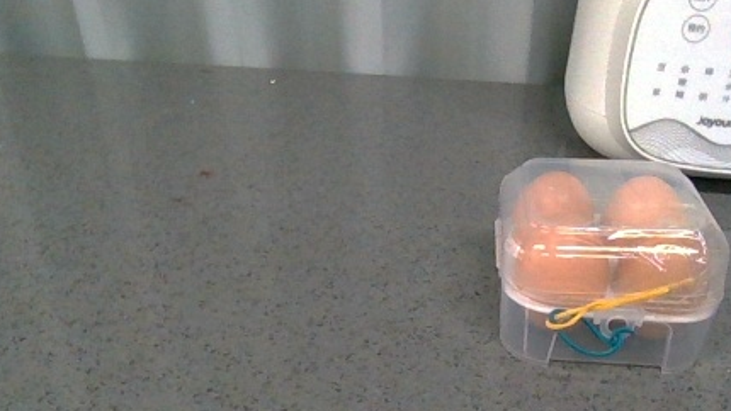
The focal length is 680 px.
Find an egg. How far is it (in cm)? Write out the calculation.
Pixel: (555, 199)
Opposite edges: (519, 199), (592, 199)
Apparent size = 592 - 519 = 73 px
Physical size: about 3.5 cm
Distance from the camera = focal length * physical size / apparent size = 680 * 3.5 / 73 = 32.6 cm
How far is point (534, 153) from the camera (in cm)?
54.5
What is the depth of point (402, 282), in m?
0.368
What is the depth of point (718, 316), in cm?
35.6
